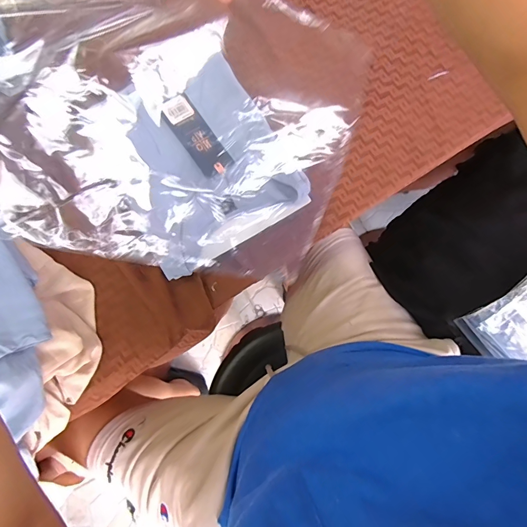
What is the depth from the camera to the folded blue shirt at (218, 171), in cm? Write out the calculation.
Edges: (138, 56), (250, 239)
True size across the view ≈ 28.5 cm
Apparent size = √((250 - 138)² + (239 - 56)²) = 215 px
Focal length ≈ 360 px
Distance from the camera = focal length · true size / apparent size = 360 · 28.5 / 215 = 47.7 cm
